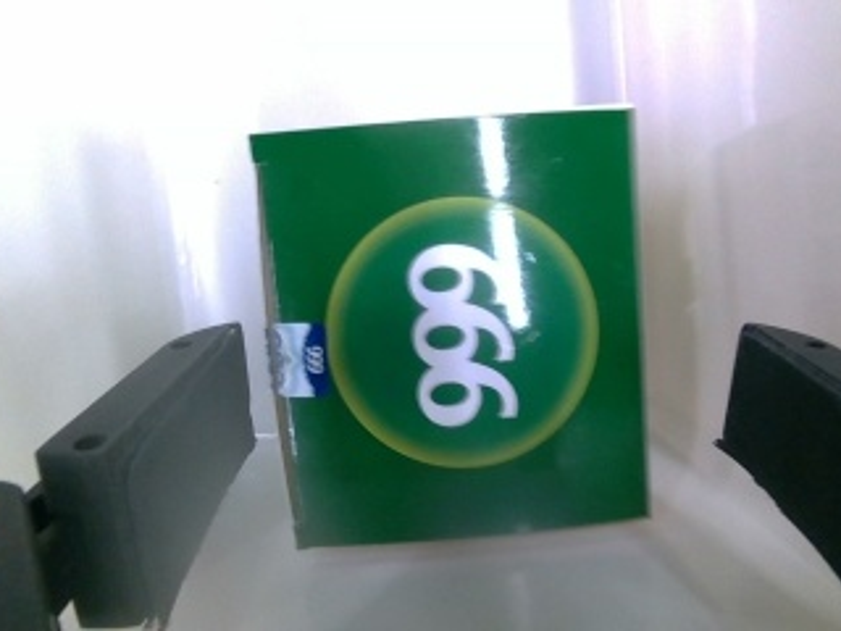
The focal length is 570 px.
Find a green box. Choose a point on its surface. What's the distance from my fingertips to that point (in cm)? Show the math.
Where the fingertips would meet: pixel (483, 348), depth ≈ 11.2 cm
Green box: pixel (453, 272), depth ≈ 11.2 cm
Ahead = object depth - fingertip depth = 11.2 - 11.2 = 0.0 cm
Right of the fingertips ≈ -0.6 cm
Down from the fingertips ≈ -1.5 cm
Straight-line distance = sqrt(ahead^2 + right^2 + down^2) = sqrt(0.0^2 + (-0.6)^2 + (-1.5)^2) = 1.6 cm
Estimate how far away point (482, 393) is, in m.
0.12
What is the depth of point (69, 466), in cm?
6.1
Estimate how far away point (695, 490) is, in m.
0.20
